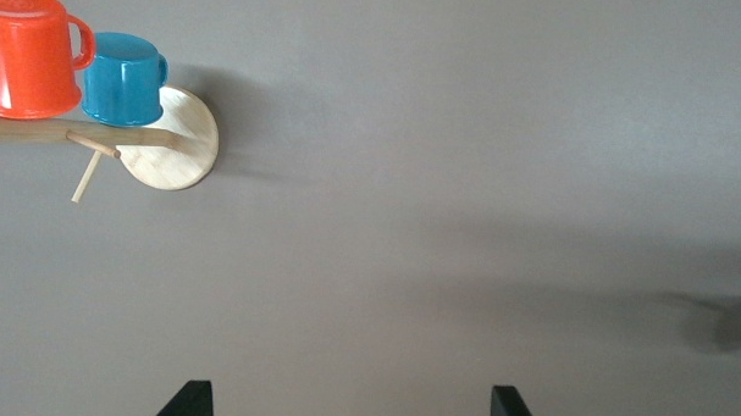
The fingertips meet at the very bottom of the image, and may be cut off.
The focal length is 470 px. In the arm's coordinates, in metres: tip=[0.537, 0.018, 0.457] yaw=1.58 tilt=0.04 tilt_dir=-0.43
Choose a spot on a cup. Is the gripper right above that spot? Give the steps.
Cup: at (32, 66)
Where the gripper would land: (380, 237)
Error right in the picture ~ -0.233 m
Error up in the picture ~ 0.161 m
Picture right, in the arm's axes = (cos(yaw), sin(yaw)) = (cos(1.58), sin(1.58)) = (-0.009, 1.000)
Picture up, in the arm's axes = (-sin(yaw), cos(yaw)) = (-1.000, -0.009)
Move = error right * picture right + error up * picture up = -0.233 * (-0.009, 1.000) + 0.161 * (-1.000, -0.009) = (-0.159, -0.234) m
New position = tip + move = (0.537, 0.018) + (-0.159, -0.234) = (0.378, -0.216) m
Length of the move = sqrt((-0.159)**2 + (-0.234)**2) = 0.283 m
Lined up (within 0.02 m)? 0.283 >= 0.02, so no
